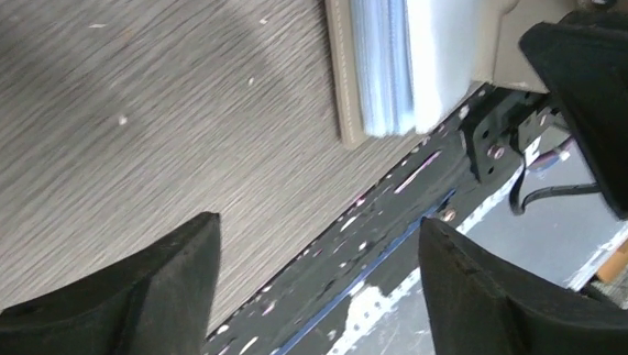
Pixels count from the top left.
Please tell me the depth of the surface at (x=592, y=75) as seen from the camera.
about 167 mm

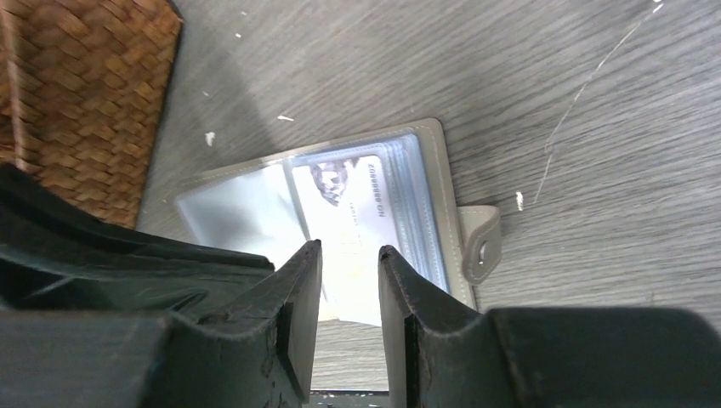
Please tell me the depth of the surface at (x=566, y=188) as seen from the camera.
about 142 mm

